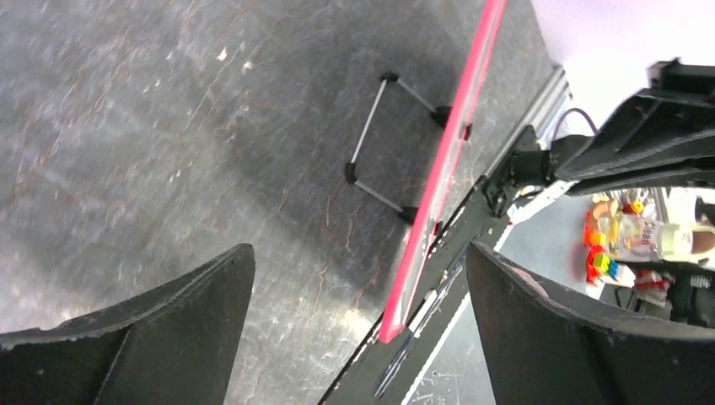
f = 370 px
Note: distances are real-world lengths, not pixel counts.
Prompt: Next, the distance between the spot at 696,113 and the spot at 41,325. Tell me briefly.
Response: Close to 47.6cm.

Prompt: From the camera, how far is the spot at 499,44? Tell me briefly.
Response: 63.0cm or so.

Prompt: How far apart are the spot at 566,375 and the spot at 249,209 in real space, point to point? Tell me briefly.
Response: Close to 32.7cm.

Prompt: What's the distance to the spot at 696,113 from the camera position? Tell me briefly.
Response: About 23.3cm from the camera.

Prompt: Distance of the spot at 499,44 relative to the spot at 86,333? Tell me briefly.
Response: That's roughly 70.2cm.

Prompt: Let me know the depth of the spot at 41,325. Tell me briefly.
Response: Close to 26.5cm.

Prompt: Need to know the nearer one: the spot at 219,309 or the spot at 86,333. Tell me briefly.
Response: Closer: the spot at 86,333

